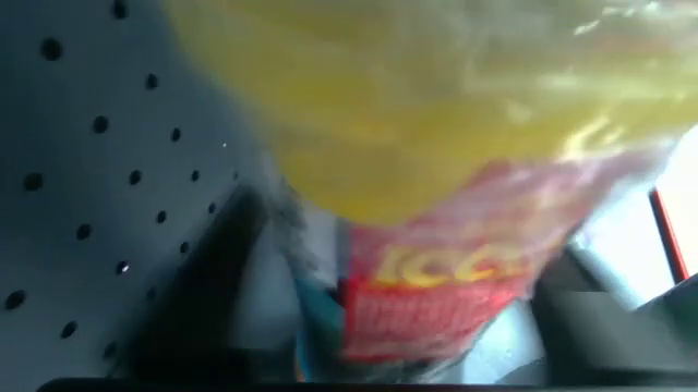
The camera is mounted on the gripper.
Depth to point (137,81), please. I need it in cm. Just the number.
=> 12
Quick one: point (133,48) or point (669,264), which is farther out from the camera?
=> point (669,264)
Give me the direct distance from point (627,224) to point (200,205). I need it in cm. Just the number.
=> 32
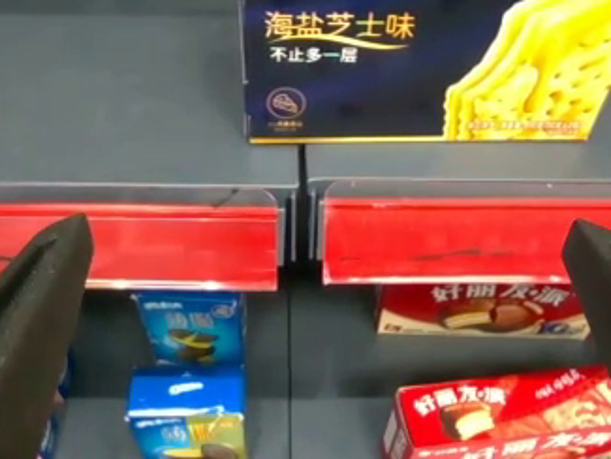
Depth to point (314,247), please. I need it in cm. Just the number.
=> 28
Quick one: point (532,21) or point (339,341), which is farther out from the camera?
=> point (339,341)
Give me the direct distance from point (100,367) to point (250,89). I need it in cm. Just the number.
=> 50
